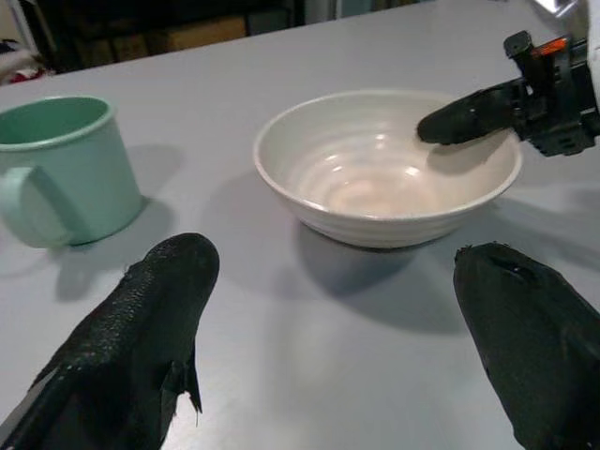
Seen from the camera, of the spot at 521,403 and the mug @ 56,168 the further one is the mug @ 56,168.
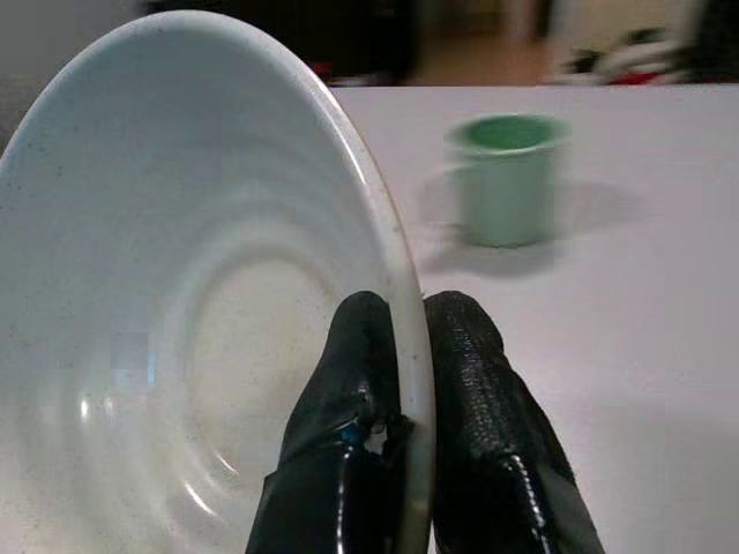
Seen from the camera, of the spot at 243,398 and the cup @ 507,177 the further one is the cup @ 507,177.
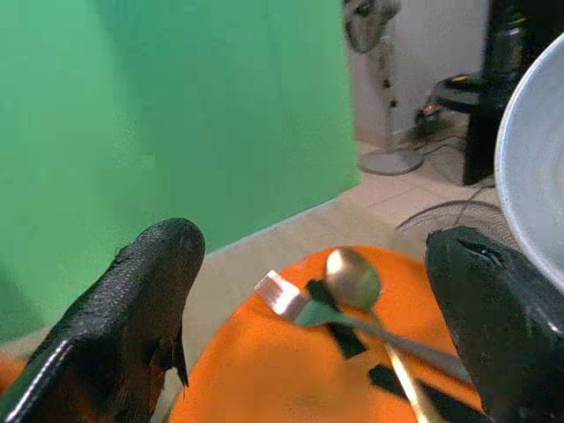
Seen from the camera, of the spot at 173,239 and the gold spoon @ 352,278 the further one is the gold spoon @ 352,278.
